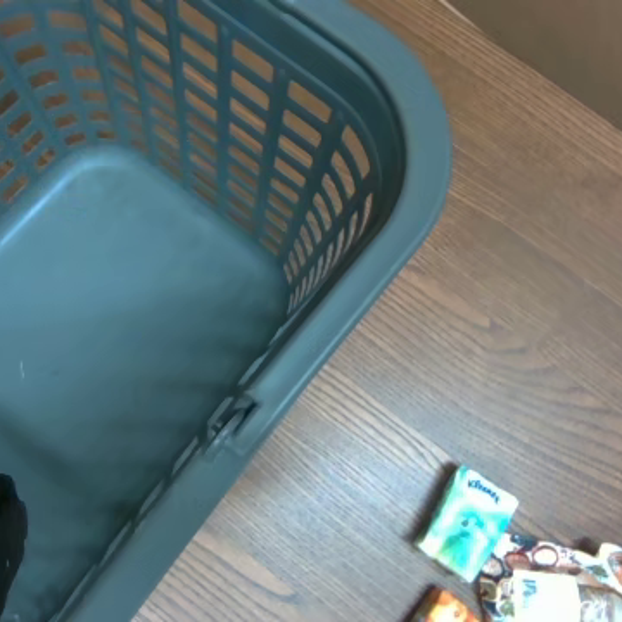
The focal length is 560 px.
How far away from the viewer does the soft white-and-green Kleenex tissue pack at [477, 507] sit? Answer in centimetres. Around 44.8 centimetres.
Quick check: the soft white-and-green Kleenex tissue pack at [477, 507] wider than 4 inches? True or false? False.
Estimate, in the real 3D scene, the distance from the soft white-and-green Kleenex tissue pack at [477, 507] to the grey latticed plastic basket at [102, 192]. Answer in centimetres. Around 40.0 centimetres.
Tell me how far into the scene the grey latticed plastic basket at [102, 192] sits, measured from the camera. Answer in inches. Around 18.4 inches.
